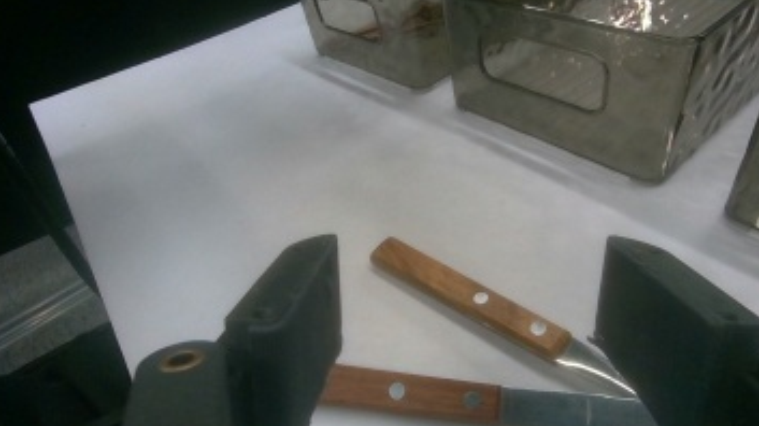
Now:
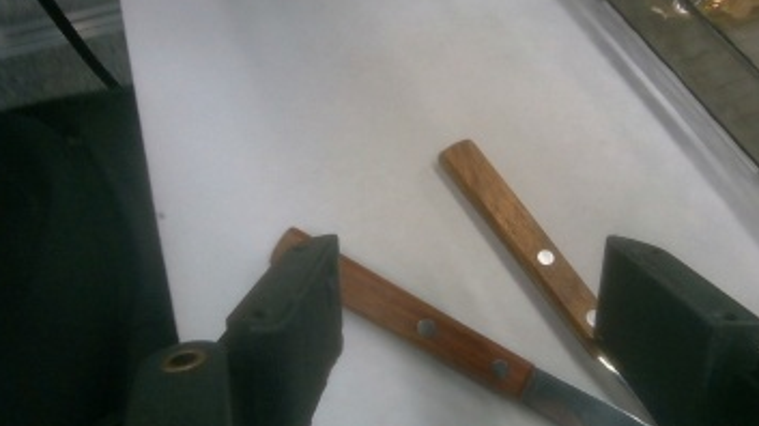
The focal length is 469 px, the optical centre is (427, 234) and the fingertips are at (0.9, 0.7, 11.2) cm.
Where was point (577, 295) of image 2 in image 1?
[516, 316]
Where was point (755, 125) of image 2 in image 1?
[611, 148]
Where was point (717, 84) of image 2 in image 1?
[570, 133]
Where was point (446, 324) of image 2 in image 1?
[414, 381]
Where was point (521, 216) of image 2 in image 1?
[450, 275]
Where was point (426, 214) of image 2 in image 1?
[374, 306]
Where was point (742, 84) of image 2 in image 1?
[586, 126]
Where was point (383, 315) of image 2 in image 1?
[356, 394]
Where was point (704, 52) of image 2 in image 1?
[549, 116]
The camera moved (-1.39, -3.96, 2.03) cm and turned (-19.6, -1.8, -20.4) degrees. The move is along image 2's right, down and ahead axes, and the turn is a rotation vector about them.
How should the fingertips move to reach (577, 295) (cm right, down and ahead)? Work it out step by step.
Same point in image 1: (516, 316)
Lens distortion: small
With the camera's turn undone = (516, 316) rotated by (19.6, 1.8, 20.4) degrees = (524, 186)
Disparity in y = 186 - 295 = -109 px
Pixels from centre = 186 - 234 = -48 px
Depth = (focal length * move down - pixels from centre * move ahead) / disparity = (469 * (-3.96) - (-48) * 2.03) / (-109) = (-1857.24 - (-97.44)) / (-109) = -1759.8 / (-109) = 16.1 cm
Right of the camera = (x - centre x) * depth / focal length = (577 - 427) * 16.1 / 469 = 5.1 cm
Down from the camera = (y - centre y) * depth / focal length = (295 - 234) * 16.1 / 469 = 2.1 cm
Offset = (right, down, depth) - fingertips = (5.1, 2.1, 16.1) - (0.9, 0.7, 11.2) = (4.2, 1.4, 4.9) cm
Between the fingers? no
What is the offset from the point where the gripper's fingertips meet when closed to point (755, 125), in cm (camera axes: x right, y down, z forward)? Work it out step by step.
Same point in image 1: (611, 148)
Lens distortion: small
With the camera's turn undone = (611, 148) rotated by (19.6, 1.8, 20.4) degrees = (700, 51)
Disparity in y = 51 - 125 = -74 px
Pixels from centre = 51 - 234 = -183 px
Depth = (focal length * move down - pixels from centre * move ahead) / disparity = (469 * (-3.96) - (-183) * 2.03) / (-74) = (-1857.24 - (-371.49)) / (-74) = -1485.75 / (-74) = 20.1 cm
Right of the camera = (x - centre x) * depth / focal length = (755 - 427) * 20.1 / 469 = 14.1 cm
Down from the camera = (y - centre y) * depth / focal length = (125 - 234) * 20.1 / 469 = -4.7 cm
Offset = (right, down, depth) - fingertips = (14.1, -4.7, 20.1) - (0.9, 0.7, 11.2) = (13.2, -5.4, 8.9) cm
Between the fingers? no
